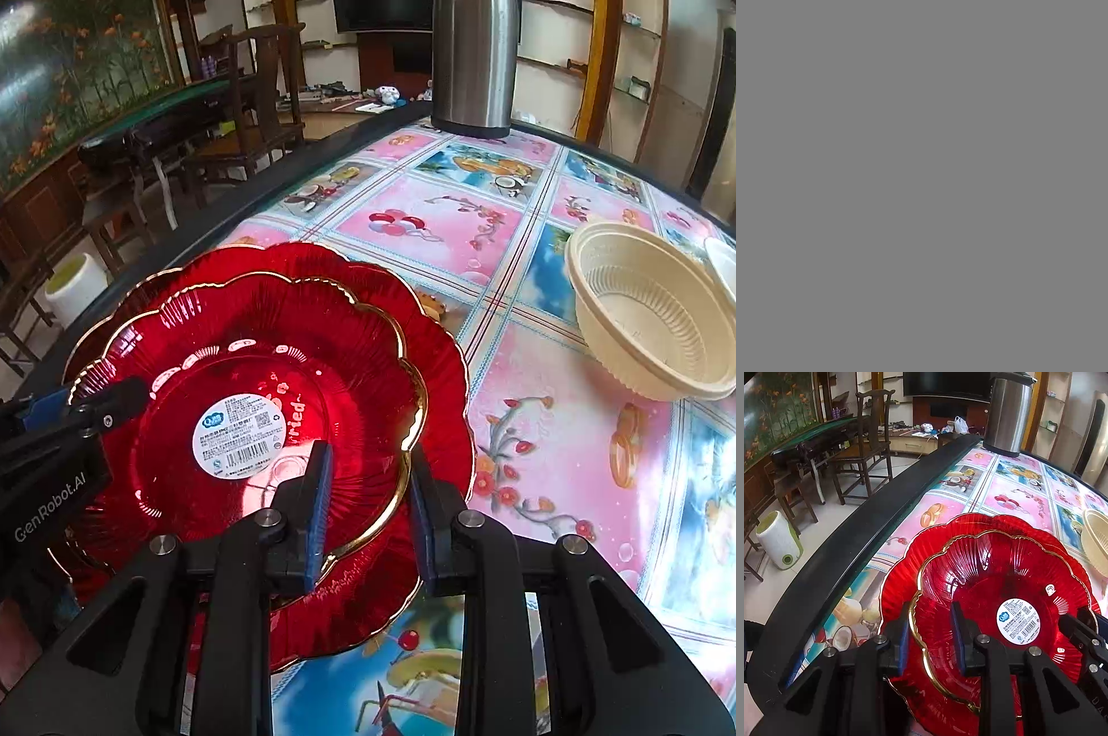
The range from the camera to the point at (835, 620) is 14.1 cm.
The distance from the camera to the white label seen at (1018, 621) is 12.5 cm.
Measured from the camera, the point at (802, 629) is 12.8 cm away.
